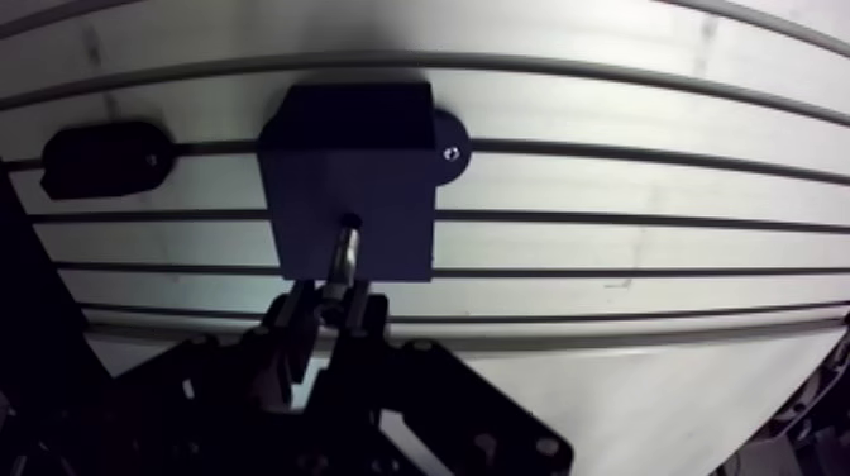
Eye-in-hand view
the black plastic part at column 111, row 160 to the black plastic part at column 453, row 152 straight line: 20 cm
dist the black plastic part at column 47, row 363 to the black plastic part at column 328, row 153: 35 cm
